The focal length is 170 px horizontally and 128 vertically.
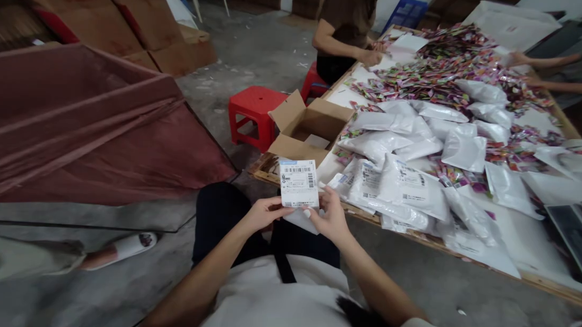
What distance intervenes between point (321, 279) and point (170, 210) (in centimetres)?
105.2

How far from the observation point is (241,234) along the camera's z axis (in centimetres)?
30.3

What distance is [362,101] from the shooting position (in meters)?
0.789

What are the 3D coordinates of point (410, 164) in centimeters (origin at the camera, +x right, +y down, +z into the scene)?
(42.2, 0.4, 57.8)

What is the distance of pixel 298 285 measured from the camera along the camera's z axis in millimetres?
258

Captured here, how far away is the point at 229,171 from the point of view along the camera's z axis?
101.8 centimetres

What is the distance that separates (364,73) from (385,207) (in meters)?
1.013

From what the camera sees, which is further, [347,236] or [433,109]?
[433,109]

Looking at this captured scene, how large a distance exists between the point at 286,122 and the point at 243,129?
3.657 feet

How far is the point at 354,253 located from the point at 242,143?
1134mm

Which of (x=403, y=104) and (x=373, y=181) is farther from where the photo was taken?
(x=403, y=104)

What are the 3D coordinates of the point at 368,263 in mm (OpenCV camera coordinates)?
(135, 227, 274)

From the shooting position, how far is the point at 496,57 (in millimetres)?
880

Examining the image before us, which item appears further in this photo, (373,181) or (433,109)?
(433,109)

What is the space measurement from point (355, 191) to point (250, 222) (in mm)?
254

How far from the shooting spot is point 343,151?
0.569 meters

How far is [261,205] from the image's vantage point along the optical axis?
0.335 meters

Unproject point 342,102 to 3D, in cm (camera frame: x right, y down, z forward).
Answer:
(24.1, -37.3, 78.6)

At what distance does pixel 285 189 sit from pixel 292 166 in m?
0.067

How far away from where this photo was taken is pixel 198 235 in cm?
47.0

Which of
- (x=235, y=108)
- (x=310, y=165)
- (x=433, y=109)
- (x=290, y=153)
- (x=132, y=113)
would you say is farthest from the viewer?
(x=235, y=108)

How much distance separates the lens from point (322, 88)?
1243 millimetres

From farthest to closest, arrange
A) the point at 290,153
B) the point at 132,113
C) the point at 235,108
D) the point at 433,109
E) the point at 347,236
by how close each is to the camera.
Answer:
the point at 235,108 → the point at 433,109 → the point at 132,113 → the point at 290,153 → the point at 347,236
